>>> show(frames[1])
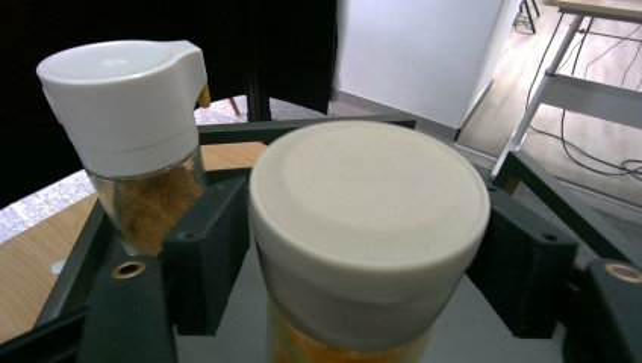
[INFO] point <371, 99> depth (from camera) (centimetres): 205
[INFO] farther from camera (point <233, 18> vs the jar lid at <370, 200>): point <233, 18>
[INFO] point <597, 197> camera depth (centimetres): 164
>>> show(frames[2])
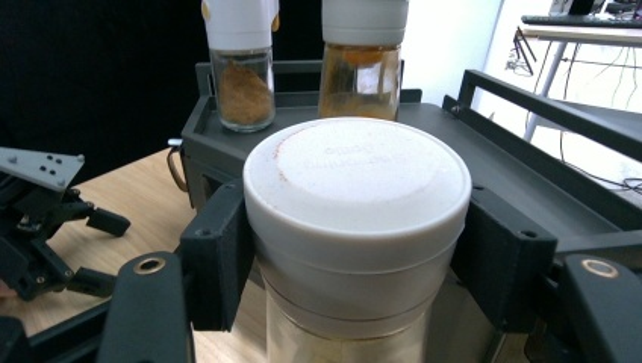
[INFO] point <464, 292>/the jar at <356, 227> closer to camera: jar at <356, 227>
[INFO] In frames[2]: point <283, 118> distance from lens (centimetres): 32
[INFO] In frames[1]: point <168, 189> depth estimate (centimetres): 16
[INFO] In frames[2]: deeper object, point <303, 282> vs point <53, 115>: point <53, 115>
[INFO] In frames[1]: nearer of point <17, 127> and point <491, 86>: point <17, 127>
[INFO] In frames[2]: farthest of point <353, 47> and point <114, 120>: point <114, 120>
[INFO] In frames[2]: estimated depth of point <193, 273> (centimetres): 7
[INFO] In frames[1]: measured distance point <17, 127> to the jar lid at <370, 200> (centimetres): 115
